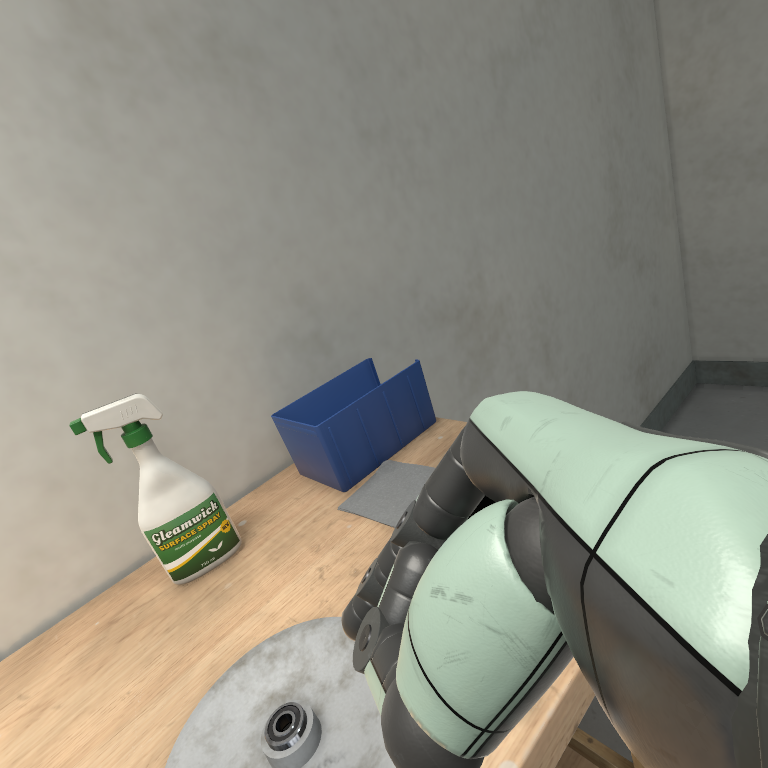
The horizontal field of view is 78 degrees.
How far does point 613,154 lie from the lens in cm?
167.3

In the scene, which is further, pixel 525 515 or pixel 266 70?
pixel 266 70

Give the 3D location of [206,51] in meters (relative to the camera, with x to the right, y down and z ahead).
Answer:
(-0.291, -0.546, 0.772)

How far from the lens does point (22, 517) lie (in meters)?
0.654

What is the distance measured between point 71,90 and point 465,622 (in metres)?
0.863

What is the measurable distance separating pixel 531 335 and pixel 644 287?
0.820 metres

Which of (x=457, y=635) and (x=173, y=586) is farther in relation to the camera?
(x=173, y=586)

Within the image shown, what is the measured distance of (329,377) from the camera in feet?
3.161

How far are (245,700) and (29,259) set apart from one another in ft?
2.030

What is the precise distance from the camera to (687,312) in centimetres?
222.3

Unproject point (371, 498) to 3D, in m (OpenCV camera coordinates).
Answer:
(-0.019, 0.170, 0.700)

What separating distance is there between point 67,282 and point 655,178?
2.102 meters

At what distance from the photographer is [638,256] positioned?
1.852m

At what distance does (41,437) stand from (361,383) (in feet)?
1.694

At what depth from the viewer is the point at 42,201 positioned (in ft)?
2.123

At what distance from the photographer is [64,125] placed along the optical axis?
658 millimetres

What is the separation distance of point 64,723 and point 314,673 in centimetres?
29.0

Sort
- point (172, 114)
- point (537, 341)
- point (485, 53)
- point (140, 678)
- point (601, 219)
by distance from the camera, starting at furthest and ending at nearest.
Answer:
point (601, 219)
point (537, 341)
point (485, 53)
point (172, 114)
point (140, 678)

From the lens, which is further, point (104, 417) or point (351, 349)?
point (351, 349)

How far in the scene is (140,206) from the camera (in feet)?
2.376

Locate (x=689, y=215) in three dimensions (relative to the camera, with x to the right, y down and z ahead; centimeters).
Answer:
(132.3, -73.0, 203.8)

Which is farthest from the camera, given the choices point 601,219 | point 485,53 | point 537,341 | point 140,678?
point 601,219

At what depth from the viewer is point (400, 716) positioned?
93 mm
